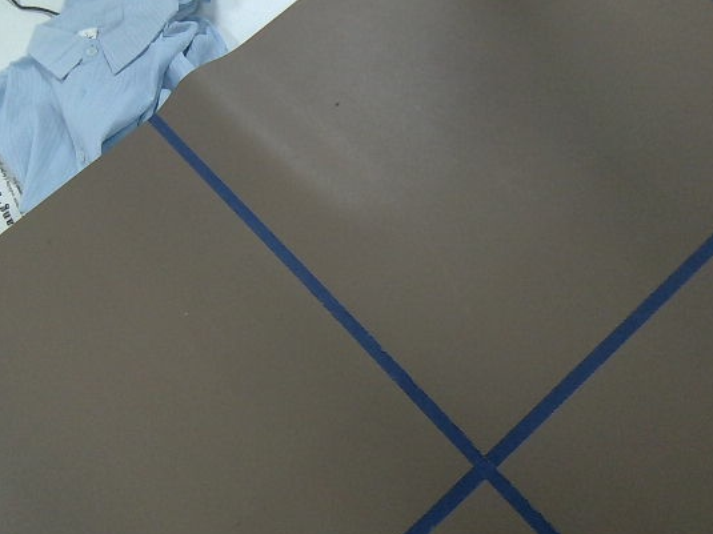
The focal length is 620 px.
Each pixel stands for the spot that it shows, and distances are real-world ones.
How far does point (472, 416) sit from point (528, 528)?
0.243 ft

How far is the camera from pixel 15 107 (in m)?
0.684

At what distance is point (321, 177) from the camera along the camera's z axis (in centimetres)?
49.8

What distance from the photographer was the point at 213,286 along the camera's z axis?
473 millimetres

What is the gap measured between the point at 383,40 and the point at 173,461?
1.256 feet

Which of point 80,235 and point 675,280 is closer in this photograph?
point 675,280

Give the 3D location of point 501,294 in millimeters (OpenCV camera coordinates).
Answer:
(102, 20, 438)

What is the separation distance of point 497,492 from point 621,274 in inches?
6.72

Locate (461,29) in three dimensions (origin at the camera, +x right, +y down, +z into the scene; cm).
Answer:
(8.9, -20.2, 53.5)

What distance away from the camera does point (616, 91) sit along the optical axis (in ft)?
1.605

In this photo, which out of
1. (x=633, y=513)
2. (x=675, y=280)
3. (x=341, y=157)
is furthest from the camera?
(x=341, y=157)

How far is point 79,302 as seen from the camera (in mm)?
485

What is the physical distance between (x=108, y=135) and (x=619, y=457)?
0.530 m

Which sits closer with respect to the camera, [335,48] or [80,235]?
[80,235]

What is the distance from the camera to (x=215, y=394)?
1.442 feet

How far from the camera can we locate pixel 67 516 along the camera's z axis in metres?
0.421

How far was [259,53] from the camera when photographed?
0.558 metres

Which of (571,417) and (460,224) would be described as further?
(460,224)

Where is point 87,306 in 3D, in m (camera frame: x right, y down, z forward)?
(-0.212, 0.031, 0.482)

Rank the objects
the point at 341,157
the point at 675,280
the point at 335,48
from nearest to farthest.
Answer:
the point at 675,280
the point at 341,157
the point at 335,48

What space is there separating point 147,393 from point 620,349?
33.1cm

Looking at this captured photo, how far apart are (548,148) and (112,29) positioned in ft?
1.656

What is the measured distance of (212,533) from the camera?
403 millimetres
